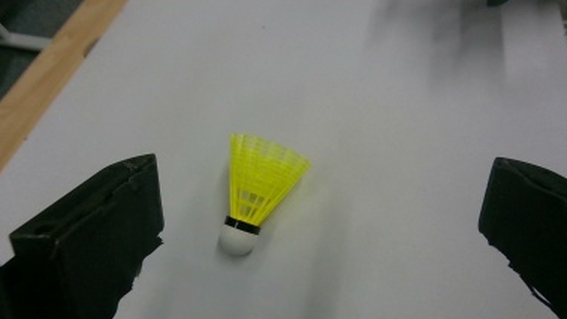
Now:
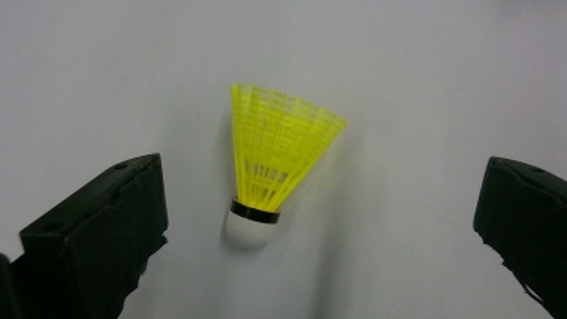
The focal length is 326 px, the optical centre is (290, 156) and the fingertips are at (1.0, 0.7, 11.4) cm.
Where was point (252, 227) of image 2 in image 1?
[240, 235]
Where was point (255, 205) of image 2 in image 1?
[241, 218]
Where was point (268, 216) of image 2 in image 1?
[251, 227]
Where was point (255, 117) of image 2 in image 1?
[244, 155]
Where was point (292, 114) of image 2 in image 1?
[268, 153]
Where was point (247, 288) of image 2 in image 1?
[233, 287]
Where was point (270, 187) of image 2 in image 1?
[252, 206]
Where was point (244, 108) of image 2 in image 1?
[237, 149]
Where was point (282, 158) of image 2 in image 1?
[261, 184]
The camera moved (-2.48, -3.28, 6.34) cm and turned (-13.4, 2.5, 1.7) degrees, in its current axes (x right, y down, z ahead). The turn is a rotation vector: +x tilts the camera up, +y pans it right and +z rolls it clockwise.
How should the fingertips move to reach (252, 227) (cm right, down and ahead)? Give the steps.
Same point in image 1: (240, 235)
Lens distortion: small
Corrected for the turn = (240, 235) rotated by (13.4, -2.5, -1.7) degrees = (228, 159)
Shift in y = 159 - 227 = -68 px
Pixels from centre = 159 - 156 = 3 px
Depth = (focal length * move down - pixels from centre * move ahead) / shift = (326 * (-3.28) - 3 * 6.34) / (-68) = (-1069.28 - 19.02) / (-68) = -1088.3 / (-68) = 16.0 cm
Right of the camera = (x - centre x) * depth / focal length = (252 - 290) * 16.0 / 326 = -1.9 cm
Down from the camera = (y - centre y) * depth / focal length = (227 - 156) * 16.0 / 326 = 3.5 cm
From the fingertips = (right, down, depth) - fingertips = (-1.9, 3.5, 16.0) - (1.0, 0.7, 11.4) = (-2.9, 2.8, 4.6) cm
If I closed now, would that point be between the fingertips? no
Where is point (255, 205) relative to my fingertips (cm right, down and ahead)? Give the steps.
Same point in image 1: (241, 218)
Lens distortion: small
Corrected for the turn = (241, 218) rotated by (13.4, -2.5, -1.7) degrees = (228, 143)
Shift in y = 143 - 205 = -62 px
Pixels from centre = 143 - 156 = -13 px
Depth = (focal length * move down - pixels from centre * move ahead) / shift = (326 * (-3.28) - (-13) * 6.34) / (-62) = (-1069.28 - (-82.42)) / (-62) = -986.86 / (-62) = 15.9 cm
Right of the camera = (x - centre x) * depth / focal length = (255 - 290) * 15.9 / 326 = -1.7 cm
Down from the camera = (y - centre y) * depth / focal length = (205 - 156) * 15.9 / 326 = 2.4 cm
From the fingertips = (right, down, depth) - fingertips = (-1.7, 2.4, 15.9) - (1.0, 0.7, 11.4) = (-2.7, 1.7, 4.5) cm
If I closed now, would that point be between the fingertips? no
